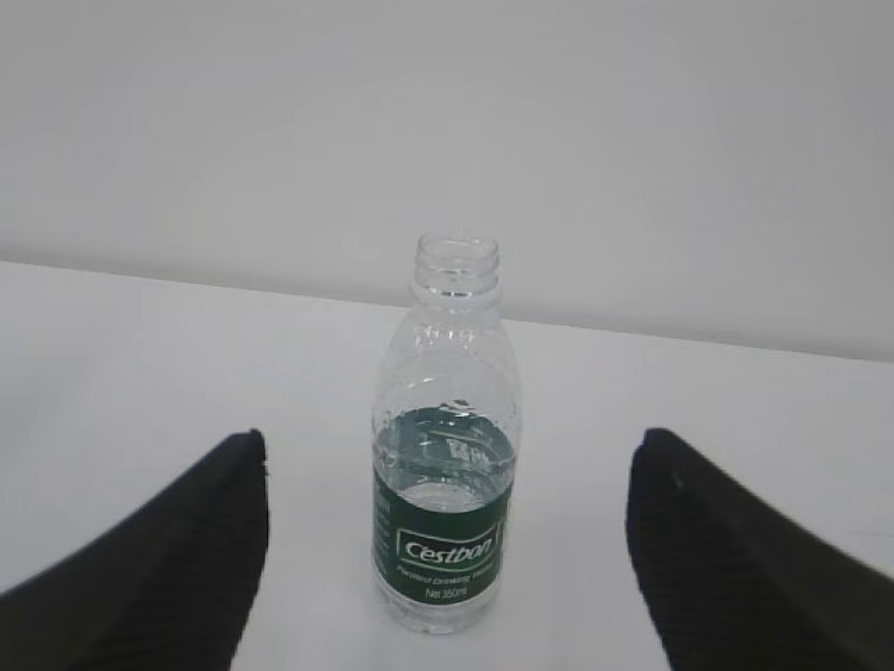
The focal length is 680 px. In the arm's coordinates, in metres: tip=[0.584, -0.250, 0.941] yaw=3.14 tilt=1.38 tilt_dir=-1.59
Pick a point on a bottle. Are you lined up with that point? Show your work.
Bottle: at (449, 392)
Going straight down, the gripper lands: below the image
Gap right in the image ~ 0.011 m
Gap up in the image ~ 0.098 m
Image right, in the arm's axes = (cos(yaw), sin(yaw)) = (cos(3.14), sin(3.14)) = (-1.000, 0.002)
Image up, in the arm's axes = (-sin(yaw), cos(yaw)) = (-0.002, -1.000)
Move = gap right * image right + gap up * image up = 0.011 * (-1.000, 0.002) + 0.098 * (-0.002, -1.000) = (-0.011, -0.098) m
Goal = tip + move = (0.584, -0.250) + (-0.011, -0.098) = (0.573, -0.348) m
Length of the move = sqrt((-0.011)**2 + (-0.098)**2) = 0.099 m
Lined up (within 0.02 m)? 0.099 >= 0.02, so no
